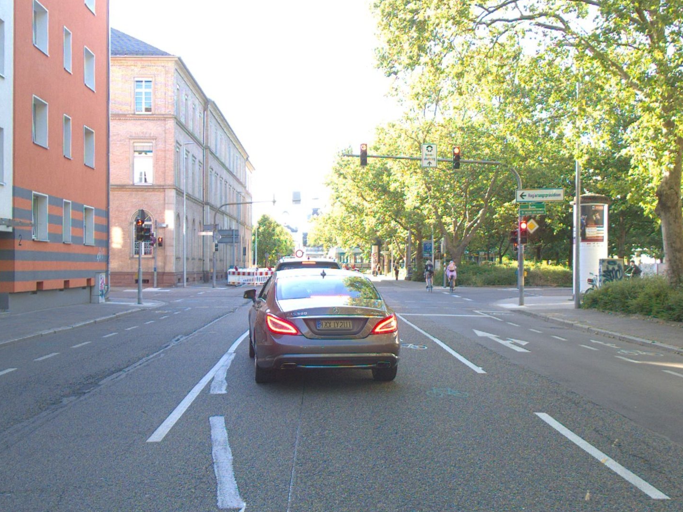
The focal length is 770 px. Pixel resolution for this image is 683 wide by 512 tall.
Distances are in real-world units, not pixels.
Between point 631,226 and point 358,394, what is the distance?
172 ft

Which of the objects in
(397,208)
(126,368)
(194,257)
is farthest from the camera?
(397,208)

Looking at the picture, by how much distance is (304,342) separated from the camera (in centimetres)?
911

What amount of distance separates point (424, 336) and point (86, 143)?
17792 millimetres

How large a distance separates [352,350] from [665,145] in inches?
503

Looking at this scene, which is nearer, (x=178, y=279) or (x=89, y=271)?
(x=89, y=271)

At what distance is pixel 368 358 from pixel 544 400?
207 cm

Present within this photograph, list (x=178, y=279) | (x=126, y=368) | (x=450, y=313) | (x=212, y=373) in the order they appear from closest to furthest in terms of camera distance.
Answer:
1. (x=212, y=373)
2. (x=126, y=368)
3. (x=450, y=313)
4. (x=178, y=279)

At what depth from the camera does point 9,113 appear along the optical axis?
21.0m

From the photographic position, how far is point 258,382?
9.94 metres

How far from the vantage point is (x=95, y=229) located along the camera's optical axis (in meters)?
28.9

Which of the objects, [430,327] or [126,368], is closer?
[126,368]

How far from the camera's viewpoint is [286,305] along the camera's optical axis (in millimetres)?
9452

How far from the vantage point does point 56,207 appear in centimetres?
2458

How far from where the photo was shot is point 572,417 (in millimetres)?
7849

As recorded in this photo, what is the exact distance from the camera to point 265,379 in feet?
31.5

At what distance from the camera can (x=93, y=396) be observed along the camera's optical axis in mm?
9053

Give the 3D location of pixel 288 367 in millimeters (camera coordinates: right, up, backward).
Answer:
(-642, -1283, -9245)

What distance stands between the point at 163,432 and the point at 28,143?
57.0 feet

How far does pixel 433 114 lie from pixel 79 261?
1276 inches

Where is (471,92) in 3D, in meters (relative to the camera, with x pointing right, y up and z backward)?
(4.02, 4.83, -23.92)

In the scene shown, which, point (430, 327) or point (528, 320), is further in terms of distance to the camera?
point (528, 320)

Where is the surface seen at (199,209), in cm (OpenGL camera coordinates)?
(-1065, 331, -5766)
